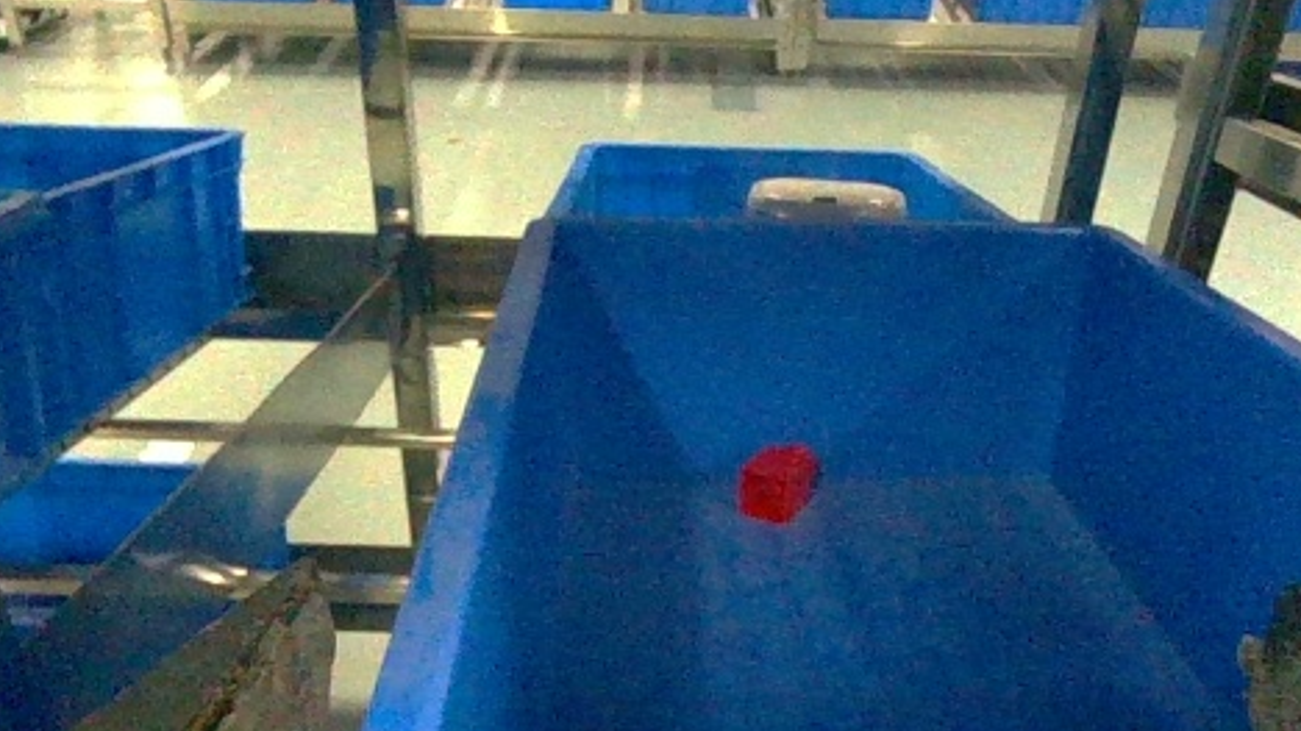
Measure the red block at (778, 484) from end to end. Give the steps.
True span ≈ 5.0 cm
Edge pixels: (778, 446), (778, 523)
Span in pixels = 523 - 446 = 77 px
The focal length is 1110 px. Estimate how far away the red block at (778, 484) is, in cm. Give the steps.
Depth = focal length * true span / span in pixels = 1110 * 5.0 / 77 = 72.1 cm
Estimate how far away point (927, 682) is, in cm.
53.4
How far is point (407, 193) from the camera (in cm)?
107.7
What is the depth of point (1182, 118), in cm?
105.0
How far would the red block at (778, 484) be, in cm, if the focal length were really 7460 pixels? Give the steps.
Depth = focal length * true span / span in pixels = 7460 * 5.0 / 77 = 484.4 cm
